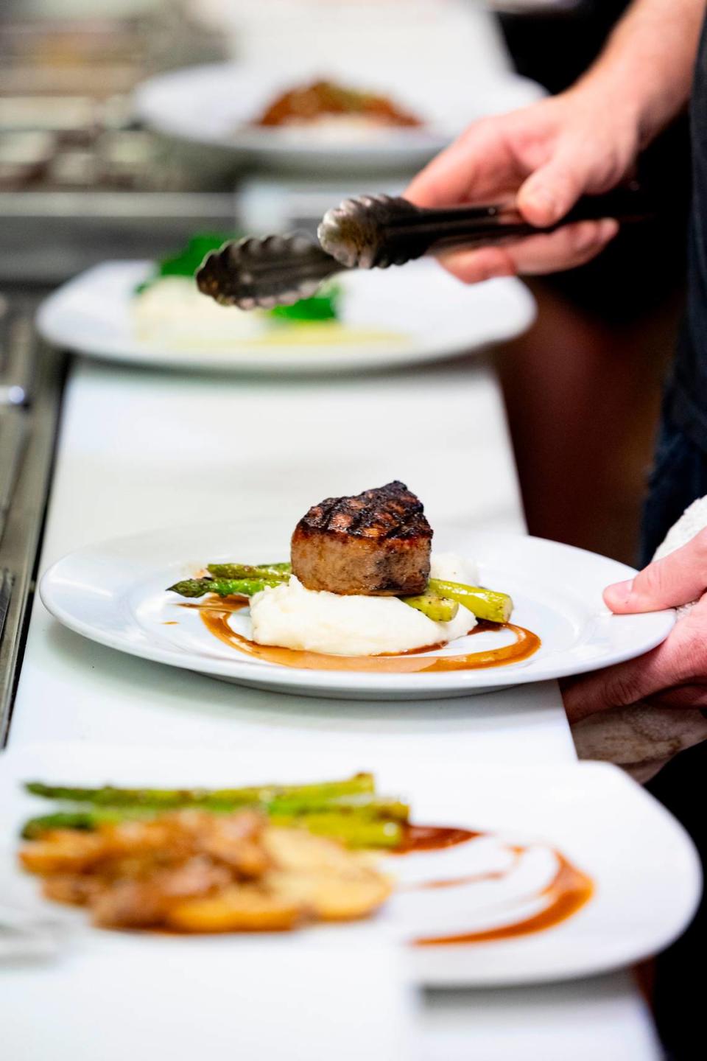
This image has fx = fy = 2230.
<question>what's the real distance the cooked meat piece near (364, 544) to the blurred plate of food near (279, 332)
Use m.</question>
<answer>about 0.544m</answer>
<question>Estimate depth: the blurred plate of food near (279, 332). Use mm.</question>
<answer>about 1489mm</answer>
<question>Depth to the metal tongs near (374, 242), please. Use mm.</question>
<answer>about 1124mm</answer>
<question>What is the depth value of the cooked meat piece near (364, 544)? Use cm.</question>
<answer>about 96.6cm</answer>
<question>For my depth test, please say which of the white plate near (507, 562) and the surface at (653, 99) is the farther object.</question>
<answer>the surface at (653, 99)</answer>
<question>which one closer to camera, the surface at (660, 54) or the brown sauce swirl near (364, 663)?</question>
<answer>the brown sauce swirl near (364, 663)</answer>
